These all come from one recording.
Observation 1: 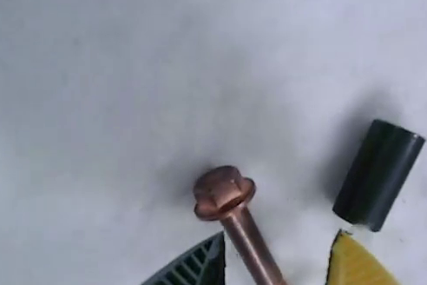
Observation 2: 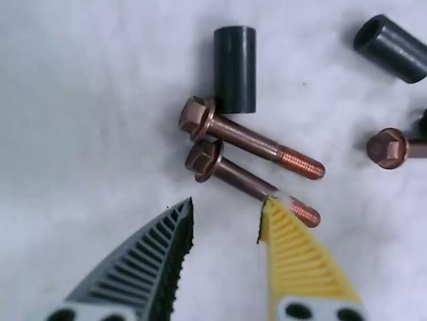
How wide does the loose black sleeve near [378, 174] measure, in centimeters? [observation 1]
1.9 cm
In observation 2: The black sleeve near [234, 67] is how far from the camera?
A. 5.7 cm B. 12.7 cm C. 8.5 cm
B
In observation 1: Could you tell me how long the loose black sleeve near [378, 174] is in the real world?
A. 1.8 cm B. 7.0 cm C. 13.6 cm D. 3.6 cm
D
